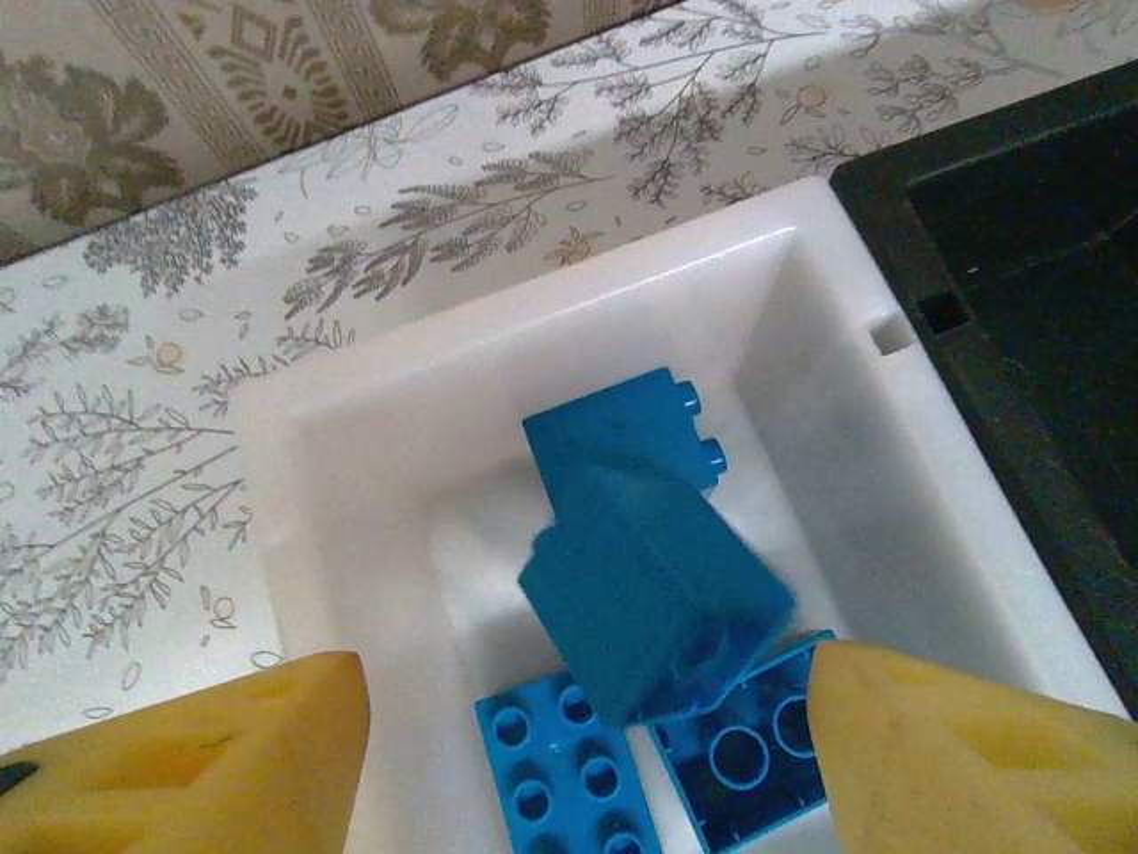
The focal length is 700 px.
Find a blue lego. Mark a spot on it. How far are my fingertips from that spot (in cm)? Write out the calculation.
Where the fingertips would meet: at (588, 681), depth ≈ 9.4 cm
Blue lego: at (571, 792), depth ≈ 15.4 cm
Forward = object depth − fingertip depth = 15.4 − 9.4 = 6.0 cm
Right of the fingertips ≈ -0.3 cm
Down from the fingertips ≈ 4.7 cm
Straight-line distance = √(forward² + right² + down²) = √(6.0² + (-0.3)² + 4.7²) = 7.6 cm
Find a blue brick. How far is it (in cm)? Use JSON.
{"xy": [642, 418], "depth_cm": 16.5}
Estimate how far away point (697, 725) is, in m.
0.156
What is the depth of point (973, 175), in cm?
13.4
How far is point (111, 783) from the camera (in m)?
0.065
